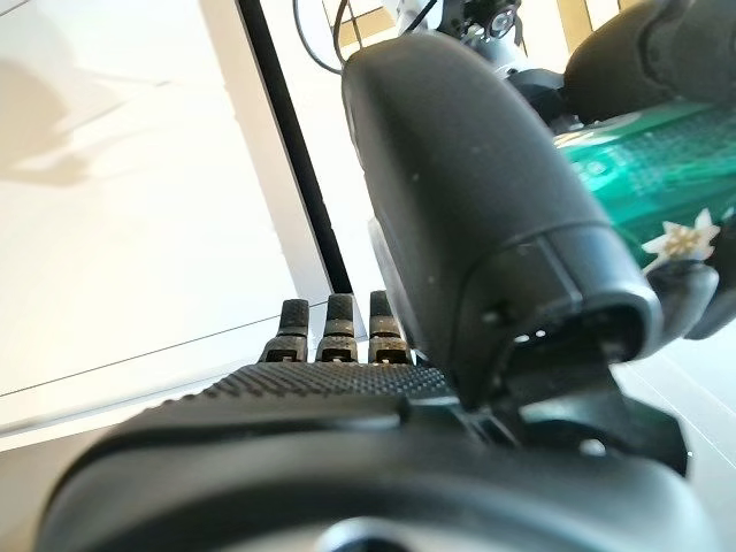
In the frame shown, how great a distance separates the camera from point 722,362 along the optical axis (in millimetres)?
395

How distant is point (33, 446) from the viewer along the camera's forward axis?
48.8cm

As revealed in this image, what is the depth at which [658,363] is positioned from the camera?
1.318 feet

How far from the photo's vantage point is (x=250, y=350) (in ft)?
1.375

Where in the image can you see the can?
(644, 156)

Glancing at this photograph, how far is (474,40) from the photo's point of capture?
19.1cm

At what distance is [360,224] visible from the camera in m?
0.370

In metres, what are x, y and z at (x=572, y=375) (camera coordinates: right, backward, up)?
(0.033, -0.055, -0.017)

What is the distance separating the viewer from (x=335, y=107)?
352 millimetres

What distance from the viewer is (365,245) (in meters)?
0.373

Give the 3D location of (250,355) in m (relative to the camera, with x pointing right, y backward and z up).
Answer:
(-0.135, -0.420, -0.103)
